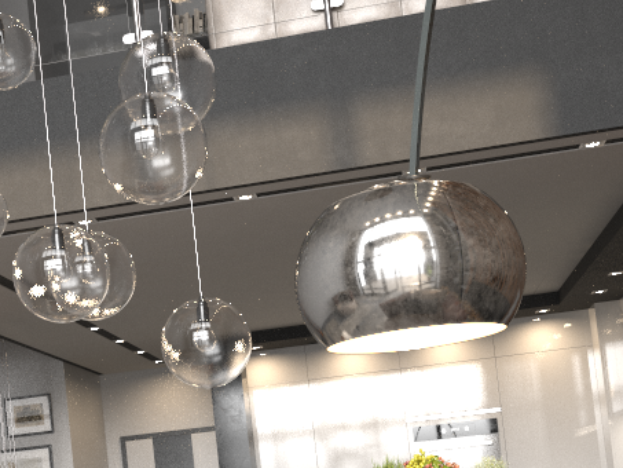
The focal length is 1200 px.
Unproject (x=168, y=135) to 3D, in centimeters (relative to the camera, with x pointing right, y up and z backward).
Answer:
(-30, 20, -257)

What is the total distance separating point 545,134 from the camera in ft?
17.0

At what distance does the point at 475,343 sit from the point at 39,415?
11.8 ft

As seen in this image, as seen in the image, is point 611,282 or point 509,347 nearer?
point 611,282

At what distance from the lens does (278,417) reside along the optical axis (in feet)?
31.9

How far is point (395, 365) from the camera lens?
9741mm

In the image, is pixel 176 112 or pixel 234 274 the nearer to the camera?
pixel 176 112

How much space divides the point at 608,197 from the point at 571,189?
374 mm

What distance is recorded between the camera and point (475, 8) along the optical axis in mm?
5303

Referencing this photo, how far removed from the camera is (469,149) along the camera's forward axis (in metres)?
5.18

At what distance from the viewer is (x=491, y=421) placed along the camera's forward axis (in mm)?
9589

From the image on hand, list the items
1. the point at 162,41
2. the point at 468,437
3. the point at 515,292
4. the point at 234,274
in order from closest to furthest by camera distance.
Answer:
1. the point at 515,292
2. the point at 162,41
3. the point at 234,274
4. the point at 468,437

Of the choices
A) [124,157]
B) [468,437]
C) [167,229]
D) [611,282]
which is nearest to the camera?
[124,157]

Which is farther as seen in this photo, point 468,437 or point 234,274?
point 468,437

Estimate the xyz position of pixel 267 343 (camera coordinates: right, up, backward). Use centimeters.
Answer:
(-34, -85, -949)

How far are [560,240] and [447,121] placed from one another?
7.77 ft

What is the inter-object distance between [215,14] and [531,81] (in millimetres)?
1379

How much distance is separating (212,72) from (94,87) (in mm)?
2510

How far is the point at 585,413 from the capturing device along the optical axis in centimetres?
955

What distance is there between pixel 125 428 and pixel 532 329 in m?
3.76

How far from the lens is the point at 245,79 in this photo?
5328mm

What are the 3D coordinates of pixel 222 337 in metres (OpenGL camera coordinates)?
(-0.22, -0.26, -3.05)

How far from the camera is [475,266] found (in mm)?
1601
